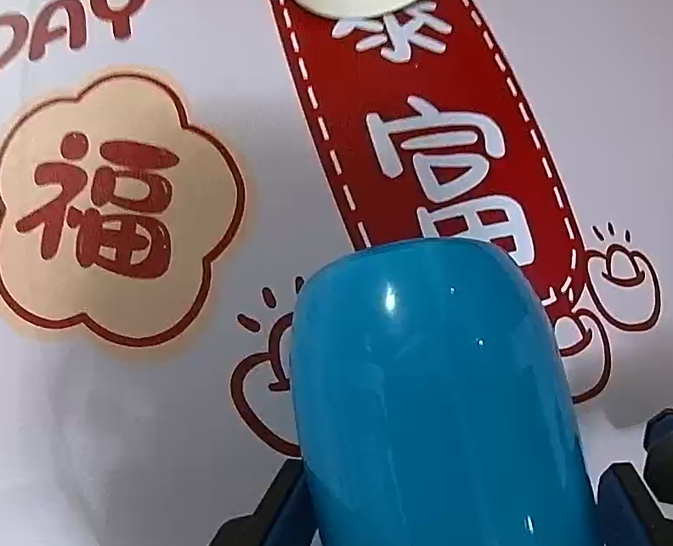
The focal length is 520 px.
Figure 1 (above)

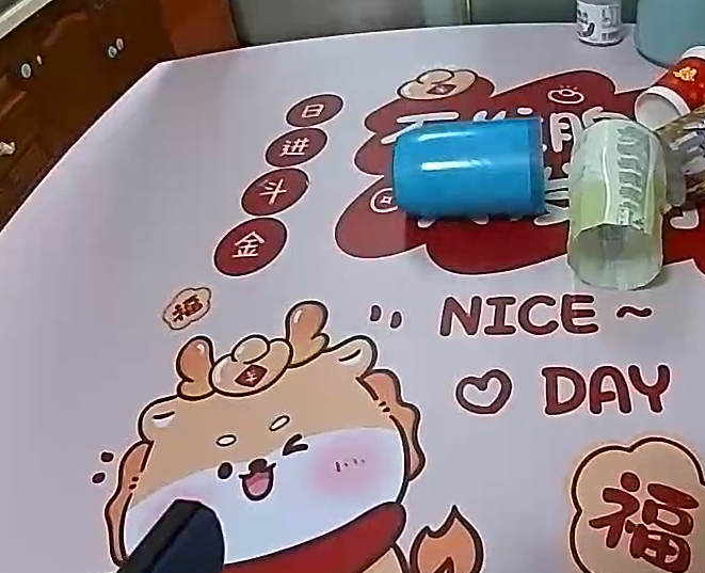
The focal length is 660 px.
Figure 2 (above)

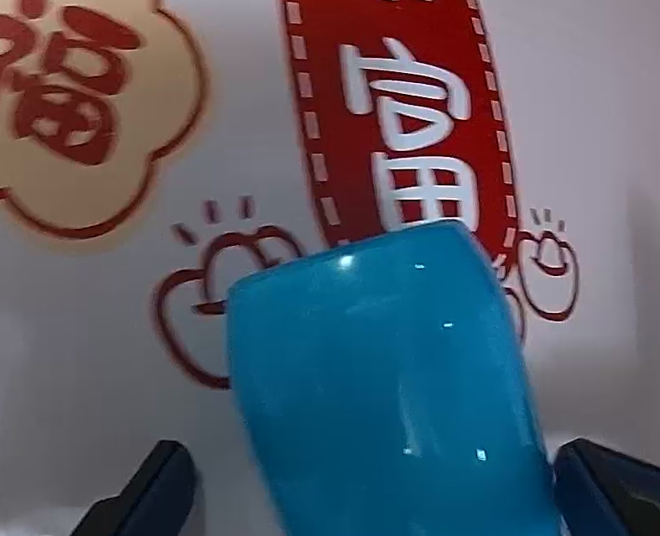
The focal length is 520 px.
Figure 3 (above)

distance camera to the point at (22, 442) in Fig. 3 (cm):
10
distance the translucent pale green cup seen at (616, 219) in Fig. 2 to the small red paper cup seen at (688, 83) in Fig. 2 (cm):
19
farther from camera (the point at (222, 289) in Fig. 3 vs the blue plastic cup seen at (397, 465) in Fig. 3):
point at (222, 289) in Fig. 3
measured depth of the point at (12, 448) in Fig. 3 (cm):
10
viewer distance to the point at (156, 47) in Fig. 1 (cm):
17
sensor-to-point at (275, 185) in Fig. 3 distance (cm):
14
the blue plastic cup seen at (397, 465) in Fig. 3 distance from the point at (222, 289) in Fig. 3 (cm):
6
